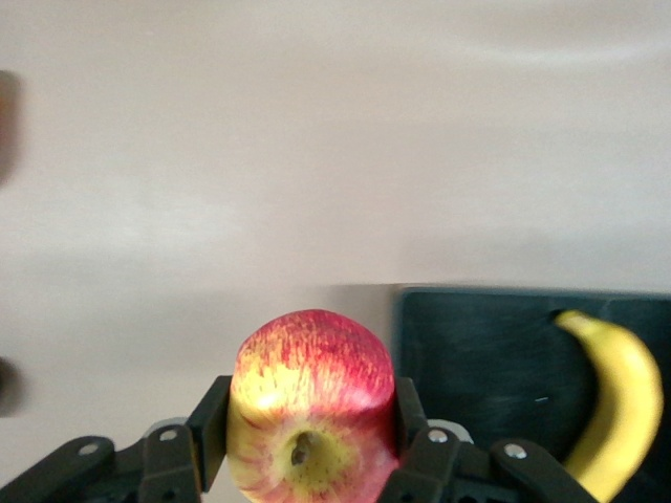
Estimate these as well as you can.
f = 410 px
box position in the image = (472, 356)
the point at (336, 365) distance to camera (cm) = 13
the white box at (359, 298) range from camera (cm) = Not visible.
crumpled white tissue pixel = Not found.
